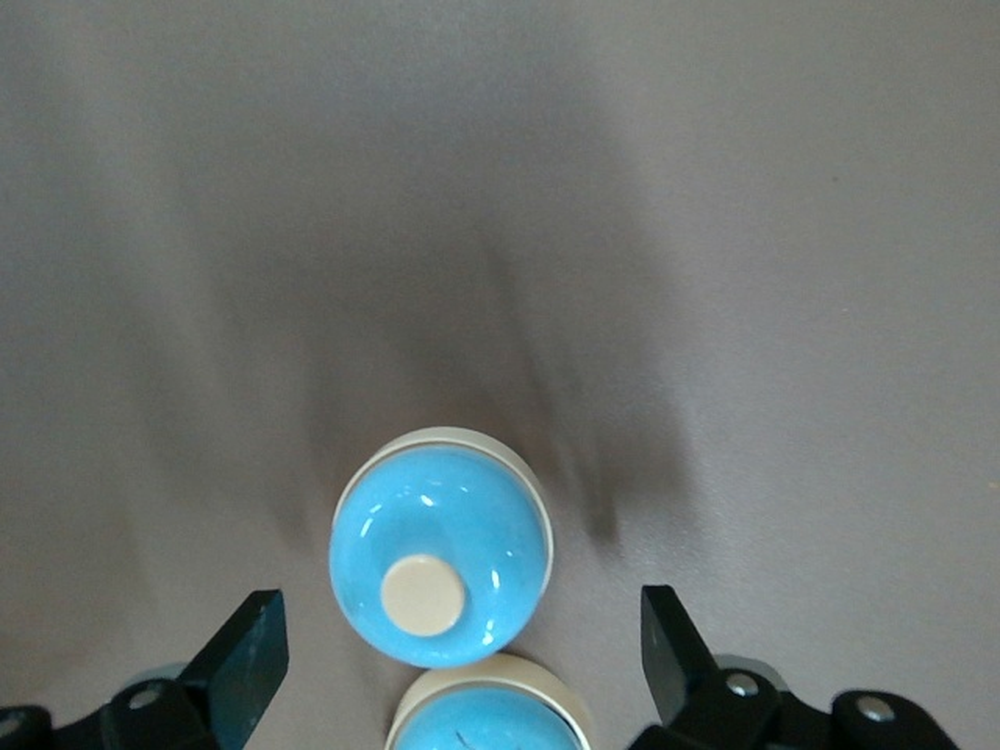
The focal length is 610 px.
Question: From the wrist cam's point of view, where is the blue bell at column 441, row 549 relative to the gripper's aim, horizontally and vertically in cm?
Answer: 0.4 cm left, 2.1 cm up

